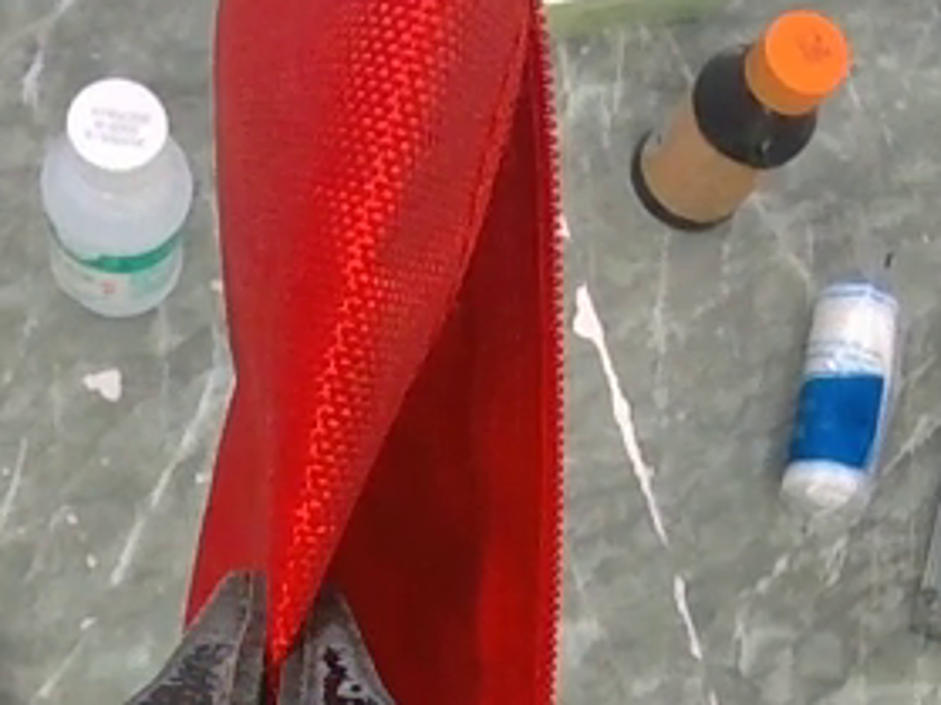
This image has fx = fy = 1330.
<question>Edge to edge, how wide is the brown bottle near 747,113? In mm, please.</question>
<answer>41</answer>
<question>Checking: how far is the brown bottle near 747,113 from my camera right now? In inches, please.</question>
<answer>17.2</answer>
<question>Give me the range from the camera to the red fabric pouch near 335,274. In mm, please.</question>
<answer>117</answer>
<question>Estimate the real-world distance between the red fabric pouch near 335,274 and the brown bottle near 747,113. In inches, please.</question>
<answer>14.2</answer>
